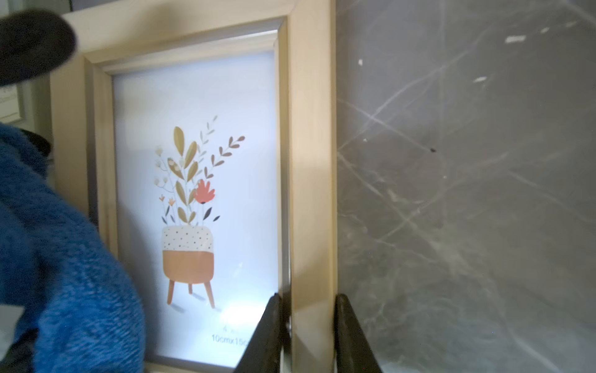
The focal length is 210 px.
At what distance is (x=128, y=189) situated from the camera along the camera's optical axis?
0.371 feet

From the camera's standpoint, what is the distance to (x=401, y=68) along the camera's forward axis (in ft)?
0.293

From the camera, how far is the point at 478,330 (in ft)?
0.285

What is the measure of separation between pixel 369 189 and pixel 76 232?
0.415 feet

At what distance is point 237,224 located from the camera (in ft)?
0.334

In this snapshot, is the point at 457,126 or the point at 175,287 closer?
the point at 457,126

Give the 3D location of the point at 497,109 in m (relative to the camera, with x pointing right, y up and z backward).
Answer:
(0.079, 0.029, -0.083)

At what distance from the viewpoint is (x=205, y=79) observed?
10.1 cm

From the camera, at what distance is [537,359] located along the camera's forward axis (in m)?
0.084

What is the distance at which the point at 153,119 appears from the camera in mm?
108

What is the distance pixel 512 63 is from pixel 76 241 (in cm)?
18.7

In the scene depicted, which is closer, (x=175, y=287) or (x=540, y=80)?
(x=540, y=80)

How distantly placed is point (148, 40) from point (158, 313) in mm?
126

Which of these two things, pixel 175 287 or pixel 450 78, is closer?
pixel 450 78

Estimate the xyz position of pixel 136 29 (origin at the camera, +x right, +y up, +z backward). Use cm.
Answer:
(-7.6, 6.8, -9.7)

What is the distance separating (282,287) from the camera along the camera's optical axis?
91mm
